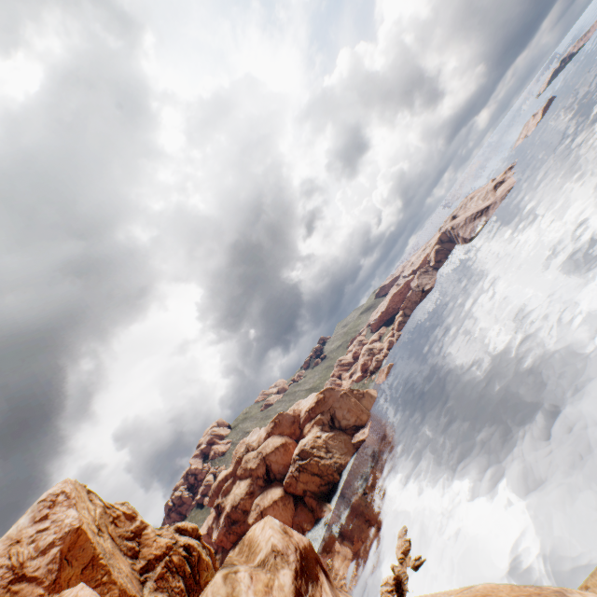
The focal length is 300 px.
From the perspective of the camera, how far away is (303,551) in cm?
419

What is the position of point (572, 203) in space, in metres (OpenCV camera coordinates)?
(63.11, -21.83, 68.81)

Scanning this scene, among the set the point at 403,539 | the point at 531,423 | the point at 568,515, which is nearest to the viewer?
the point at 568,515

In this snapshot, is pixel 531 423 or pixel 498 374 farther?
pixel 498 374

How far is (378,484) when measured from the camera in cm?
6962

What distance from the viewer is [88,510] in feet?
113

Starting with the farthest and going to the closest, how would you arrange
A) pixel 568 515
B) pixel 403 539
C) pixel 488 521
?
pixel 403 539
pixel 488 521
pixel 568 515

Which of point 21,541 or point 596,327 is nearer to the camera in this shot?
point 21,541

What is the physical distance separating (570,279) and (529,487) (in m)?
36.8

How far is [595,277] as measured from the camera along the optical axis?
4650cm

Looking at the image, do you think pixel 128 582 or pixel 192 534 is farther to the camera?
pixel 192 534

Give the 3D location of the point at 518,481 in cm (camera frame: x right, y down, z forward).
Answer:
(2688, 2243, 3653)

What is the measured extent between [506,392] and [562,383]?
10.0 m

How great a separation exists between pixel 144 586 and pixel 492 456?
47502 mm

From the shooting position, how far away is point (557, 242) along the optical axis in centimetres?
6384

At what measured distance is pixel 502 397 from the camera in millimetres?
48844

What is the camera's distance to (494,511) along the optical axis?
36.9 meters

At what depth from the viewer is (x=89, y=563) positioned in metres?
30.0

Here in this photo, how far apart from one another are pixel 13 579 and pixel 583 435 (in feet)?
190

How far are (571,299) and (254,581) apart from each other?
6349 cm

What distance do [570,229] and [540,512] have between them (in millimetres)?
57542

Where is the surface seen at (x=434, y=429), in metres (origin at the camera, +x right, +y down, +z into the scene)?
(28.29, 27.32, 62.22)

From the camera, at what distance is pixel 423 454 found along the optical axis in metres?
60.0
